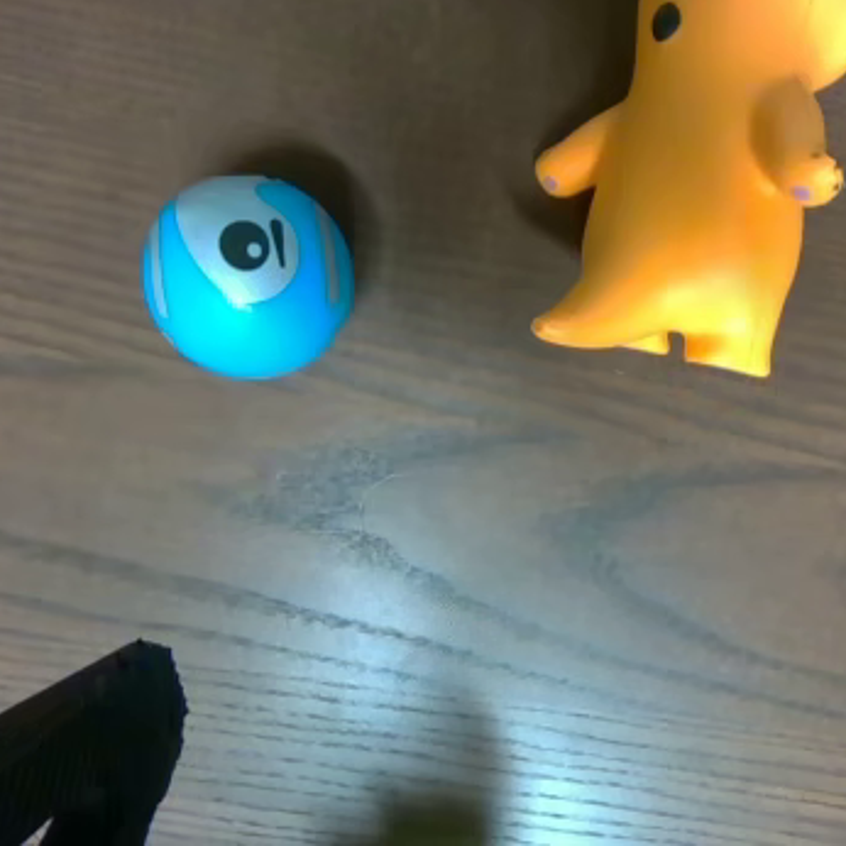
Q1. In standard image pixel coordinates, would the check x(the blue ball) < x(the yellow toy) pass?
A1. Yes.

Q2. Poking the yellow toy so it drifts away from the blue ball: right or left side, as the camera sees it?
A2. Left.

